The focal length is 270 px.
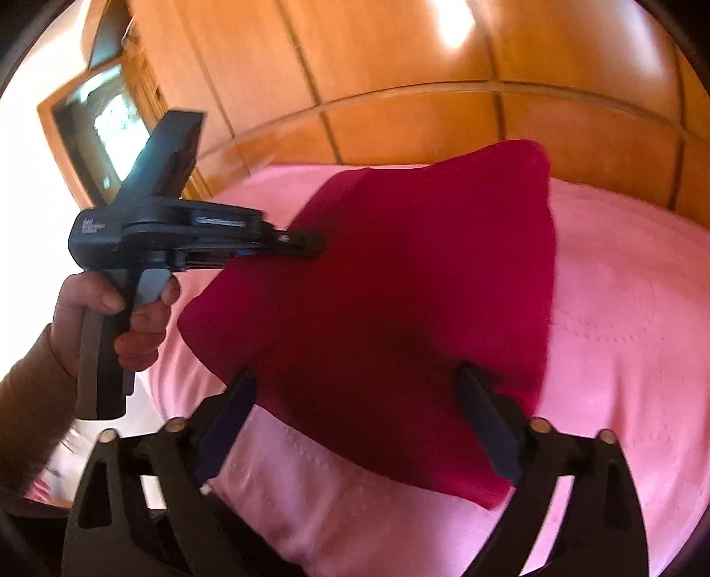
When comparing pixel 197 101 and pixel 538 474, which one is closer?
pixel 538 474

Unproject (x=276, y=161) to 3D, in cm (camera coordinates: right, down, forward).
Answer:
(-21.4, -37.3, 67.4)

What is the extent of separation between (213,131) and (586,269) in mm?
962

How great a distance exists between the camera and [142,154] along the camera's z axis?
10.3 centimetres

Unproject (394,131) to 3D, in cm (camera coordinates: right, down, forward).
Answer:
(8.3, -33.3, 47.8)

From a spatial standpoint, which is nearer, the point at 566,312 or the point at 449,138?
the point at 566,312

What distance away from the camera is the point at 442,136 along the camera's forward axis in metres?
0.44

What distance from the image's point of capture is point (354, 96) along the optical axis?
449 mm

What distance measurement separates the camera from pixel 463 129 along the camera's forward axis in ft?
1.32

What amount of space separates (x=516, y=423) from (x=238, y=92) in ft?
2.69

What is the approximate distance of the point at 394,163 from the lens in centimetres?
53.8

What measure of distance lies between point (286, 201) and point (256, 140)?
0.35 meters

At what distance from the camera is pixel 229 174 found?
797 mm

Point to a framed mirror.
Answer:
[102, 129]

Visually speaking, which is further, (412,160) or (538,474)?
(412,160)

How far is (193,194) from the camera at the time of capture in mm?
939

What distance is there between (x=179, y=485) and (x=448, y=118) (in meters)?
0.56

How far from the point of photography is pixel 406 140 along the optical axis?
482 mm
